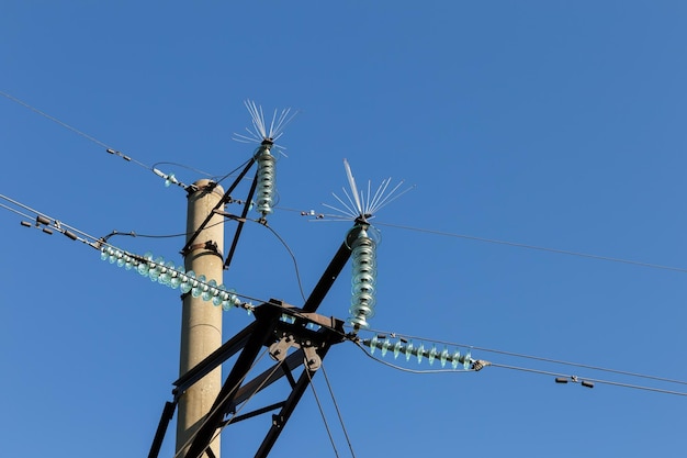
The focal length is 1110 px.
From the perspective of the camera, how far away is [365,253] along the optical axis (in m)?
9.93

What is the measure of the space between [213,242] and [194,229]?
0.39 metres

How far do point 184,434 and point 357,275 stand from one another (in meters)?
2.58

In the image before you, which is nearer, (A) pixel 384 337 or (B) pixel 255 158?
(A) pixel 384 337

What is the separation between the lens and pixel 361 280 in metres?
9.87

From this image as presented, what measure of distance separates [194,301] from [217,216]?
4.79ft

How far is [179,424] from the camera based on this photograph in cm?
1113

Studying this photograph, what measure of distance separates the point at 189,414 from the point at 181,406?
16 centimetres

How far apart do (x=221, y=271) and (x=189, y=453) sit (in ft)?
9.91

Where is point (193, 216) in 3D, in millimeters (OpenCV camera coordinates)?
(-1779, -143, 13125)

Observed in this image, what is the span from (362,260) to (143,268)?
2.10m

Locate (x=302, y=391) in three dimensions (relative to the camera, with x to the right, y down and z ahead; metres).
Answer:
(-0.38, 1.49, 10.11)

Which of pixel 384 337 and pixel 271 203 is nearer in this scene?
pixel 384 337

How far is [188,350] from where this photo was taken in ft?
38.1

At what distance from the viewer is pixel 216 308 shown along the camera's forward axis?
11906 millimetres

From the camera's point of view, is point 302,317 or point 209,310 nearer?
point 302,317

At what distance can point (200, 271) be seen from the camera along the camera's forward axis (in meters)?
12.4

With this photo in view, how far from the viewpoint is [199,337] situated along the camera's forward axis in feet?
38.2

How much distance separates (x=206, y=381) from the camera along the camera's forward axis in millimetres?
11219

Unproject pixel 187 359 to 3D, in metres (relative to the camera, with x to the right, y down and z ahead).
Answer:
(-1.64, 1.37, 11.56)

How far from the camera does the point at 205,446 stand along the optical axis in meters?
10.0
